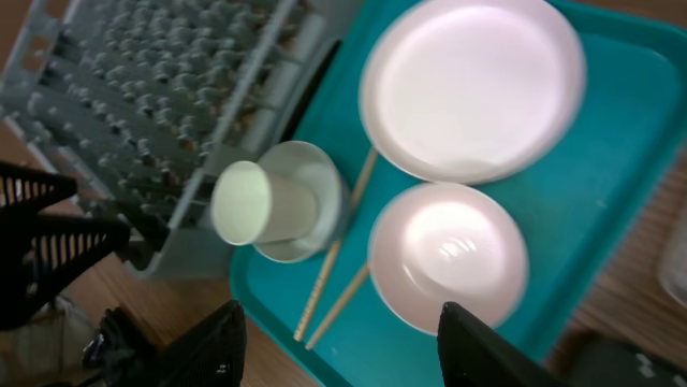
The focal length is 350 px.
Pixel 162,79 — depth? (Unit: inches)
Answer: 19.8
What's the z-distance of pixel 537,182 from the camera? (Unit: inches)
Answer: 11.6
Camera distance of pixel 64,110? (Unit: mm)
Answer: 562
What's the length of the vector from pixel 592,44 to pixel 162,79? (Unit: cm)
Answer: 51.6
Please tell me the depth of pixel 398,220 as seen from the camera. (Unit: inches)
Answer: 11.7
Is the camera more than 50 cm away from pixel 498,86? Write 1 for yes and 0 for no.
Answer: 0
